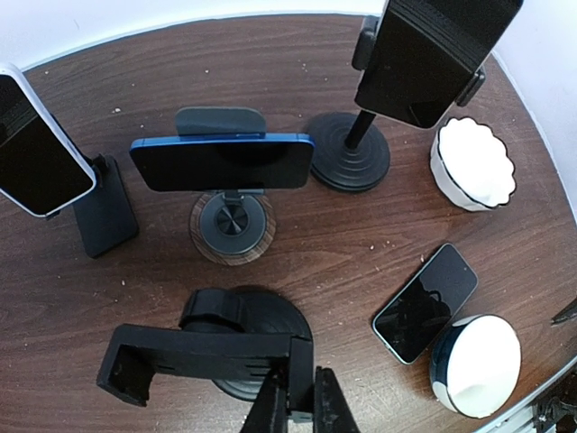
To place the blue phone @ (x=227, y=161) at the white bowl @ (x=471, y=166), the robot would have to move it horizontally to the right in the image.
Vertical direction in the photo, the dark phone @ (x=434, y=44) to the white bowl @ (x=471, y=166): down.
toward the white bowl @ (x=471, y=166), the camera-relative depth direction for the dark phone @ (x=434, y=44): farther
